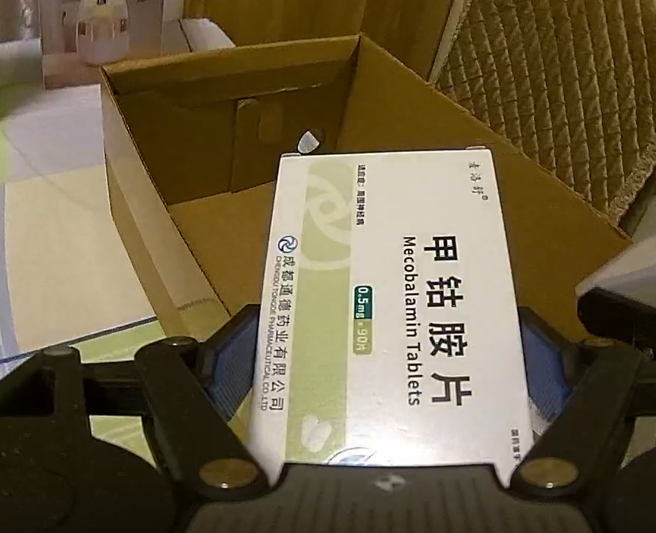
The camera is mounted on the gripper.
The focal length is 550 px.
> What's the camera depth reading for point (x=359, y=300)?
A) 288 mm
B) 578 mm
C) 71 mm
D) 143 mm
D
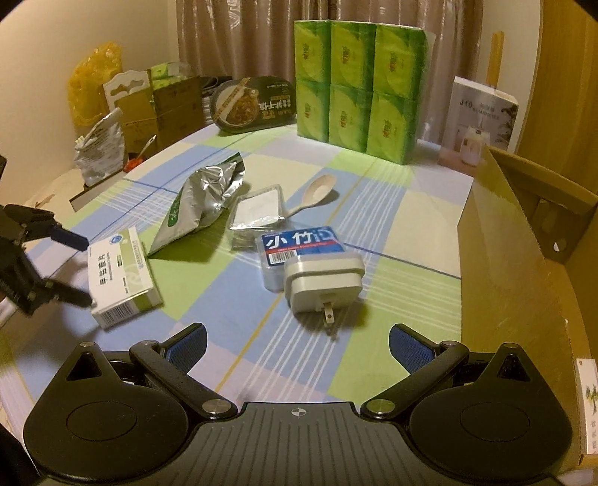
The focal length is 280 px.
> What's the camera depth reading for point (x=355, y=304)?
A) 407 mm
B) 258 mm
B
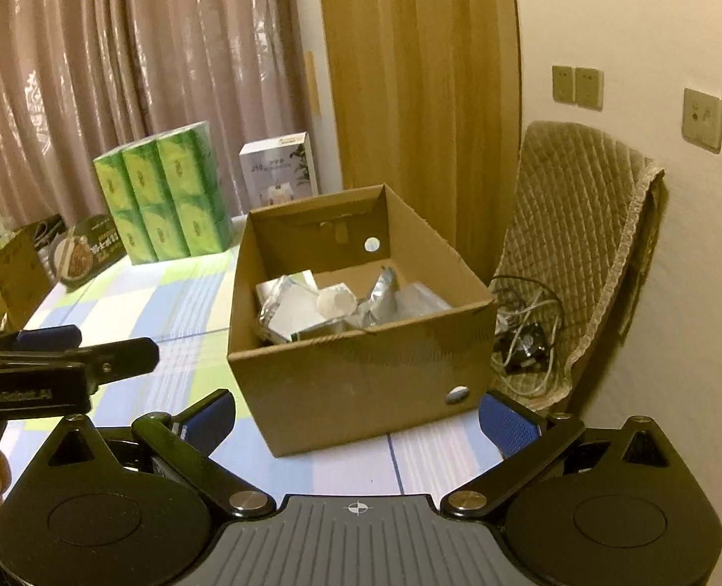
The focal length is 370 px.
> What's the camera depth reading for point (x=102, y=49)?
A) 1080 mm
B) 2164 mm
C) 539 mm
A
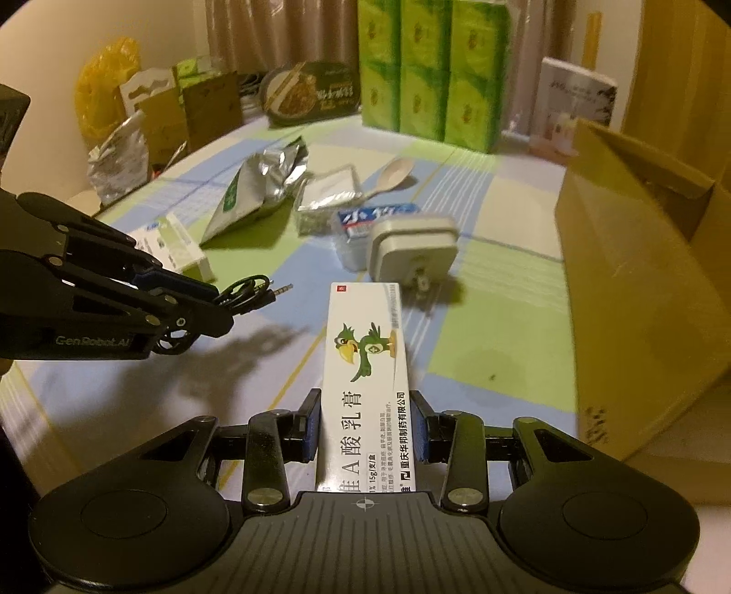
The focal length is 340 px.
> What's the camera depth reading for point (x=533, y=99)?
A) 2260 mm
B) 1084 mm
B
